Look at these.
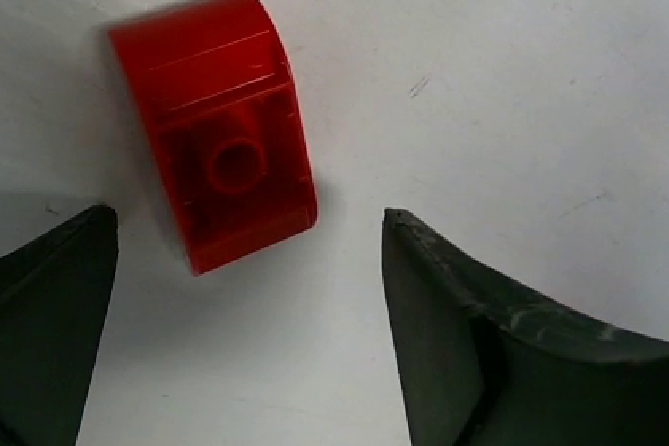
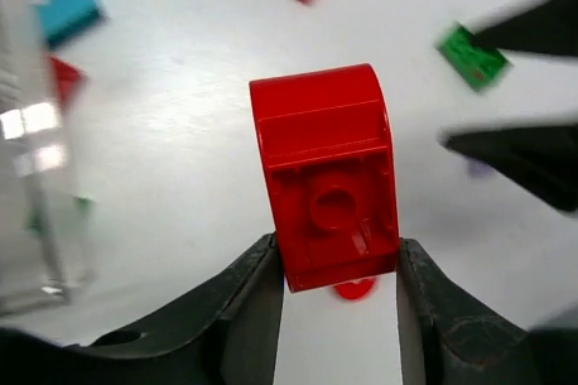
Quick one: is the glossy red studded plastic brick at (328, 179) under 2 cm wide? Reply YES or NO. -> NO
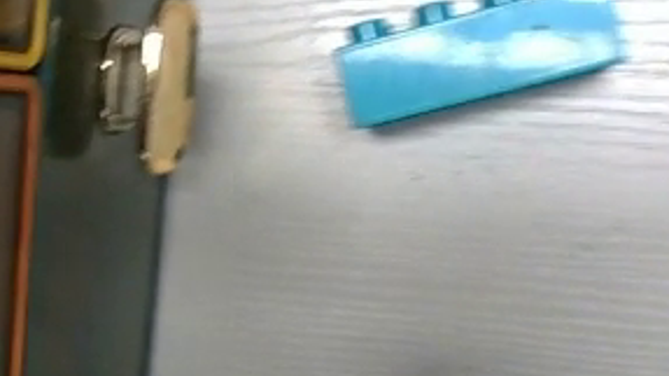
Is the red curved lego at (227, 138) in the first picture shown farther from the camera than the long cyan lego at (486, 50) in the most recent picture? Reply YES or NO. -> NO
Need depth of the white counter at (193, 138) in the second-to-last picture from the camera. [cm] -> ~41.2 cm
